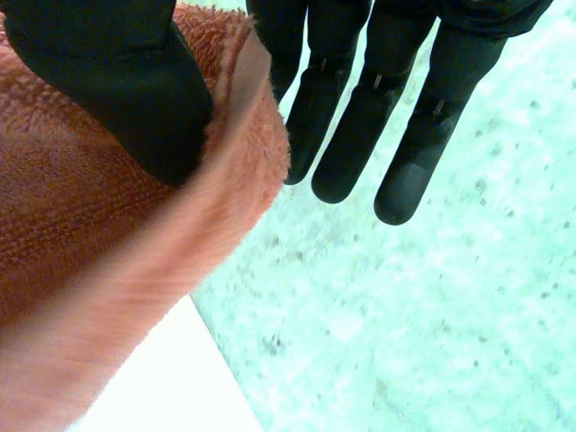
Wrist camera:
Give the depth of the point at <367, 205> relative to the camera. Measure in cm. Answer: 46.3
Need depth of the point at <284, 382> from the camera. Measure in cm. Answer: 45.0
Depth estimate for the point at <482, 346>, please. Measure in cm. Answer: 39.5
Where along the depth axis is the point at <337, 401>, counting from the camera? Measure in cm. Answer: 42.8
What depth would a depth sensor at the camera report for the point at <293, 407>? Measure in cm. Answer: 44.1
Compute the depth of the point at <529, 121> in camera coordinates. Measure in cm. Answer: 42.3
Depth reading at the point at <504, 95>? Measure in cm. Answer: 43.7
